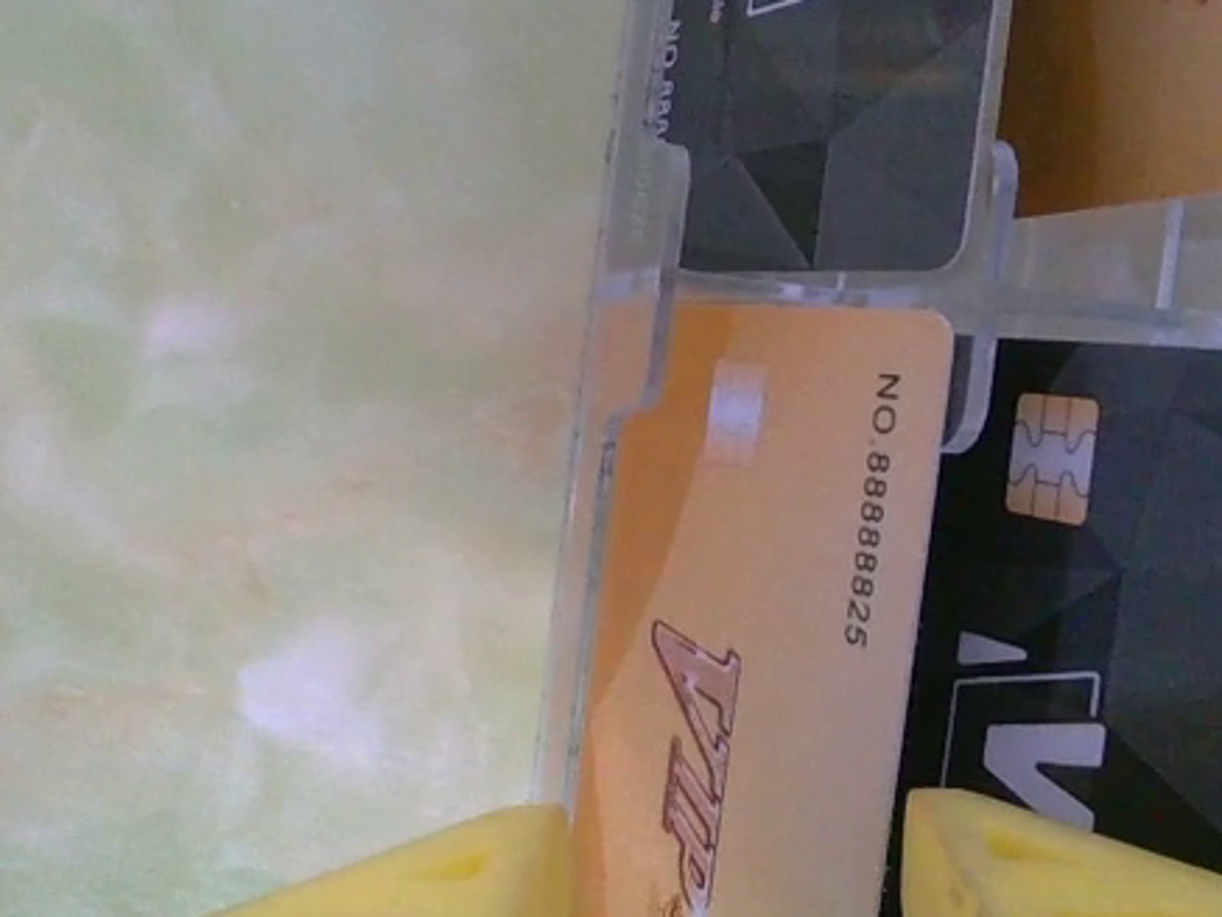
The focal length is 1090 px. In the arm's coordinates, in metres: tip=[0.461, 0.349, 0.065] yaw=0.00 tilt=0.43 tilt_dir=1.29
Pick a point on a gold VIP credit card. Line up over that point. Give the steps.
Gold VIP credit card: at (778, 588)
Spot straight below the gripper: (717, 793)
Offset right in the image ≈ 0.006 m
Offset up in the image ≈ 0.021 m
Image right, in the arm's axes = (cos(yaw), sin(yaw)) = (cos(0.00), sin(0.00)) = (1.000, 0.000)
Image up, in the arm's axes = (-sin(yaw), cos(yaw)) = (0.000, 1.000)
Move = offset right × image right + offset up × image up = 0.006 × (1.000, 0.000) + 0.021 × (0.000, 1.000) = (0.006, 0.021) m
Target = tip + move = (0.461, 0.349) + (0.006, 0.021) = (0.467, 0.370) m
Distance to move = √(0.006² + 0.021²) = 0.022 m
Already lined up (within 0.02 m)? 0.022 ≥ 0.02, so no
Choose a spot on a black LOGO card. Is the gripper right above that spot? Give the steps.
Black LOGO card: at (1156, 588)
Spot straight below the gripper: (717, 793)
Offset right in the image ≈ 0.033 m
Offset up in the image ≈ 0.022 m
Image right, in the arm's axes = (cos(yaw), sin(yaw)) = (cos(0.00), sin(0.00)) = (1.000, 0.000)
Image up, in the arm's axes = (-sin(yaw), cos(yaw)) = (0.000, 1.000)
Move = offset right × image right + offset up × image up = 0.033 × (1.000, 0.000) + 0.022 × (0.000, 1.000) = (0.033, 0.022) m
Target = tip + move = (0.461, 0.349) + (0.033, 0.022) = (0.494, 0.371) m
Distance to move = √(0.033² + 0.022²) = 0.040 m
Lined up (within 0.02 m)? 0.040 ≥ 0.02, so no
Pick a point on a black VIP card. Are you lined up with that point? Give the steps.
Black VIP card: at (854, 1)
Spot straight below the gripper: (717, 793)
Offset right in the image ≈ 0.015 m
Offset up in the image ≈ 0.077 m
Image right, in the arm's axes = (cos(yaw), sin(yaw)) = (cos(0.00), sin(0.00)) = (1.000, 0.000)
Image up, in the arm's axes = (-sin(yaw), cos(yaw)) = (0.000, 1.000)
Move = offset right × image right + offset up × image up = 0.015 × (1.000, 0.000) + 0.077 × (0.000, 1.000) = (0.015, 0.077) m
Target = tip + move = (0.461, 0.349) + (0.015, 0.077) = (0.476, 0.426) m
Distance to move = √(0.015² + 0.077²) = 0.078 m
Lined up (within 0.02 m)? 0.078 ≥ 0.02, so no
